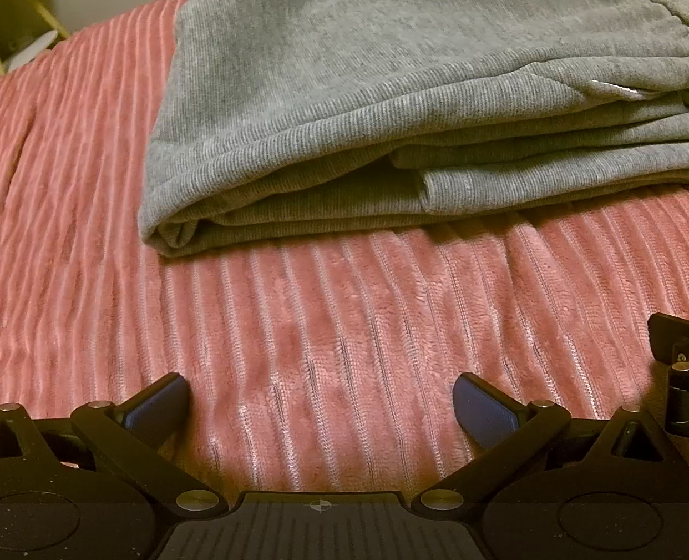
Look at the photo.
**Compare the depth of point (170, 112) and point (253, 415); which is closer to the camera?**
Point (253, 415) sits closer.

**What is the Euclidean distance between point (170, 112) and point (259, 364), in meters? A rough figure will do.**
Close to 0.13 metres.

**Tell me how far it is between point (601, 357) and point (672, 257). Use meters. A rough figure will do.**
It's about 0.08 metres.

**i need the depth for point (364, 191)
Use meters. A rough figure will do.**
Maybe 0.17 metres.

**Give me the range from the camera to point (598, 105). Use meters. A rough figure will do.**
Depth: 0.15 metres.

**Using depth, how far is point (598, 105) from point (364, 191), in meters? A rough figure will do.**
Somewhere around 0.11 metres.

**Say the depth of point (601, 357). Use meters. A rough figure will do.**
Depth: 0.15 metres.

